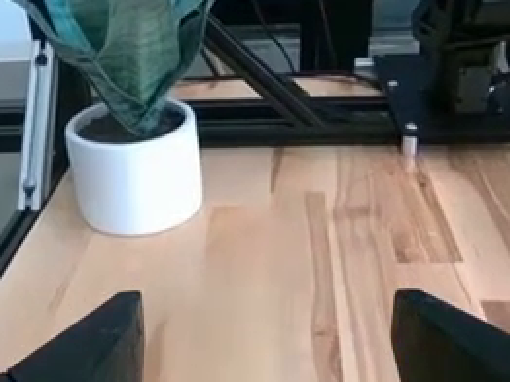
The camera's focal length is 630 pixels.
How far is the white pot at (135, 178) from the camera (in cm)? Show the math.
Real size: about 9.2 cm
Edges: (73, 173), (199, 162)
Size in the image = sqrt((199 - 73)^2 + (173 - 162)^2) = 126 px
Depth = focal length * real size / size in the image = 630 * 9.2 / 126 = 46.0 cm
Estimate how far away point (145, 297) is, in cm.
40.1
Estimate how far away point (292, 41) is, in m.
0.912
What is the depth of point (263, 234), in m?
0.454
